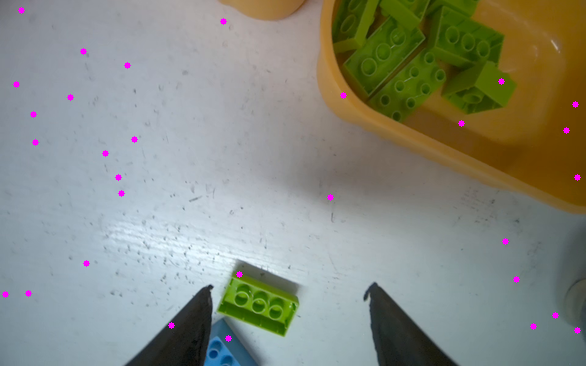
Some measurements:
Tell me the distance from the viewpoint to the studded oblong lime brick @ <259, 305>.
It's 0.182 m away.
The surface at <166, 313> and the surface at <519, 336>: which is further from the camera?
The farther one is the surface at <519, 336>.
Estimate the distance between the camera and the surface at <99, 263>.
I'd say 0.171 m.
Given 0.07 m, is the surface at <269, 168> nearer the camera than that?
No
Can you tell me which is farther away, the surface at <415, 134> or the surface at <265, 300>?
It would be the surface at <265, 300>.
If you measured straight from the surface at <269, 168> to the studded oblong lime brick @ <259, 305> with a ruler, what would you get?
About 0.113 m apart.
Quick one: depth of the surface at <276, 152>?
I'd estimate 0.178 m.
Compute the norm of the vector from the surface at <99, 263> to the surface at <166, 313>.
0.068 m or so.
